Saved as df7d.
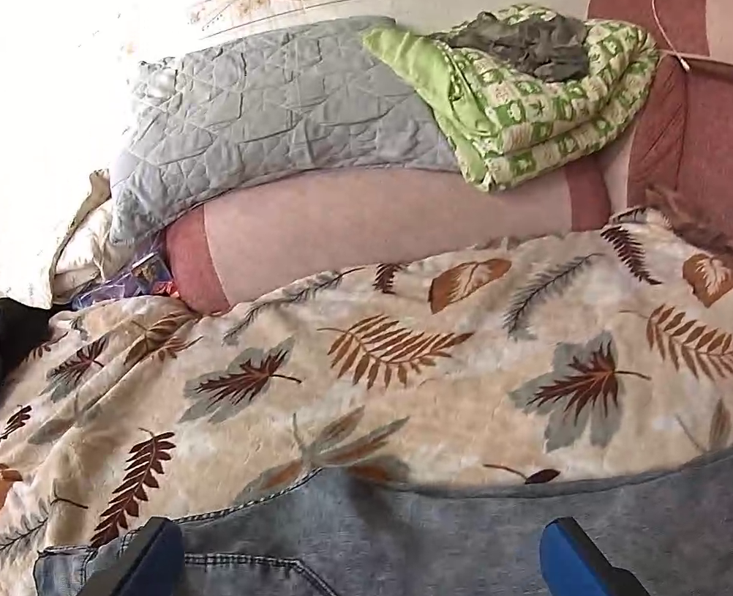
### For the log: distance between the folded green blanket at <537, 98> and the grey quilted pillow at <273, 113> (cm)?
around 39.9 cm

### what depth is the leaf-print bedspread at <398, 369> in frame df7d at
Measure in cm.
around 47.7 cm

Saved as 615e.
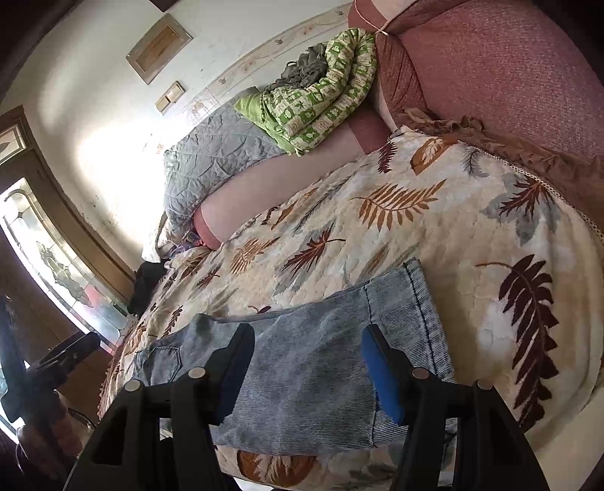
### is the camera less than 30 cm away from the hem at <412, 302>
yes

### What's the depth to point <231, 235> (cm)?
around 84.2 cm

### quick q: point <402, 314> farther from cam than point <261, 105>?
no

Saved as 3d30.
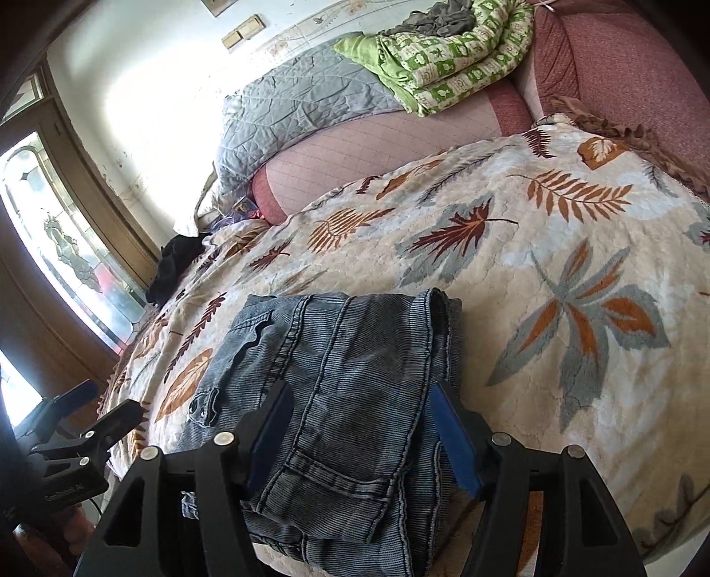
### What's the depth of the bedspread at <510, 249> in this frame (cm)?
around 23.0 cm

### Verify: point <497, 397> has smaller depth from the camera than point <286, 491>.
no

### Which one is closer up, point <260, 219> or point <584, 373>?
point <584, 373>

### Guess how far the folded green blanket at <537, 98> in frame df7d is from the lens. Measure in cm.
around 59.1 cm

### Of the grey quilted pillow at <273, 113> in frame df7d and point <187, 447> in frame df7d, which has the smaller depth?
point <187, 447> in frame df7d

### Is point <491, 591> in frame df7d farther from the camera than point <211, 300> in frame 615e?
no

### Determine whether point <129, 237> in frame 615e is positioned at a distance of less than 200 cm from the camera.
yes

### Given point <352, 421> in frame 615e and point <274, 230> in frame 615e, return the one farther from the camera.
point <274, 230> in frame 615e

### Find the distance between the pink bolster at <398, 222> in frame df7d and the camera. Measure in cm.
around 73.0 cm

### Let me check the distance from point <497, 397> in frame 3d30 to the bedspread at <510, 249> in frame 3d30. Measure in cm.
around 15.2 cm

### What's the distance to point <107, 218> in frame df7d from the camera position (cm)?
around 73.3 cm

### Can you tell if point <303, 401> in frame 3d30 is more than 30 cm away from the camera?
no

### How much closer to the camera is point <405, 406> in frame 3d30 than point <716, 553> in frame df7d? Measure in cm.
5.0 cm

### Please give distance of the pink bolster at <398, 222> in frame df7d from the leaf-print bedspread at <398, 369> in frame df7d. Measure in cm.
around 32.3 cm

